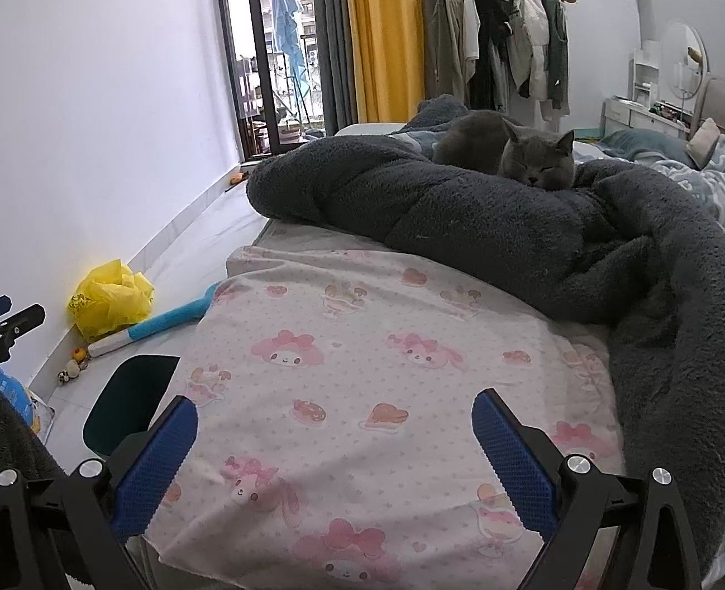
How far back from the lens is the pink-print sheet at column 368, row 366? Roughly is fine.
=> 31 centimetres
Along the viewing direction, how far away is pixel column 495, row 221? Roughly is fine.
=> 38 centimetres
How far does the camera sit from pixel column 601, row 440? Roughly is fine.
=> 22 centimetres
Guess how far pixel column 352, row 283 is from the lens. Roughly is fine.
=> 40 centimetres
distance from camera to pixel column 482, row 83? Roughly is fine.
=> 156 centimetres
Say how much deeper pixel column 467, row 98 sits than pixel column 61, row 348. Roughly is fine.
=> 78 centimetres
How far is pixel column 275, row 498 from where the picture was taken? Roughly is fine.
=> 20 centimetres
